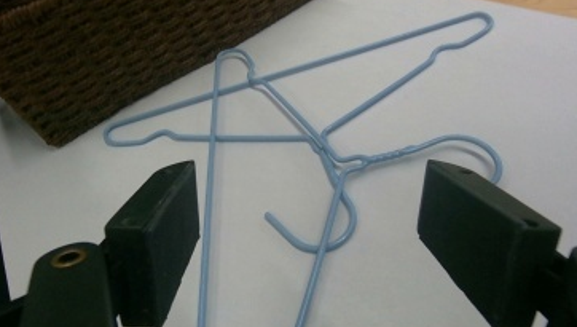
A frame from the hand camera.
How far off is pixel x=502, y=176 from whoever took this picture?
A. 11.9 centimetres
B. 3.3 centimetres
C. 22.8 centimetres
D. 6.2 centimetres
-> C
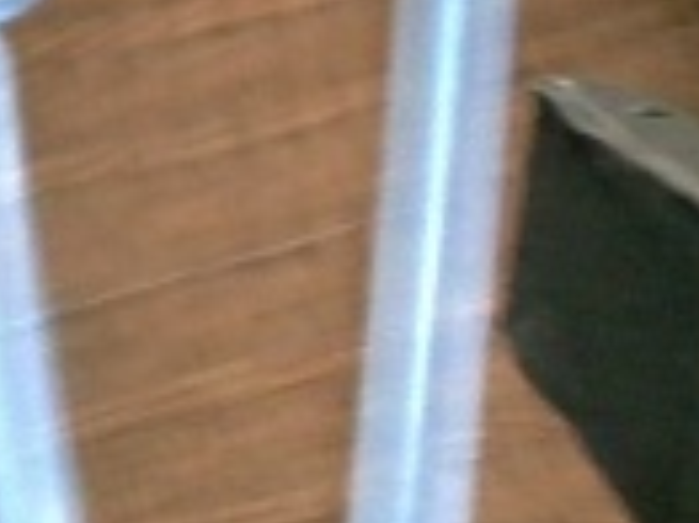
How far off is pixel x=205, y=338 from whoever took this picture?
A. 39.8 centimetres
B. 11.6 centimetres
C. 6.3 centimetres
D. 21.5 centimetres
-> D
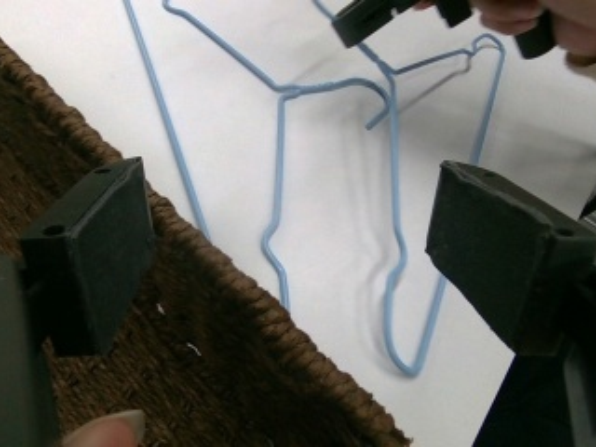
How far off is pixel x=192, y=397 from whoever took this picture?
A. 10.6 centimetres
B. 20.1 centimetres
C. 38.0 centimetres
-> B
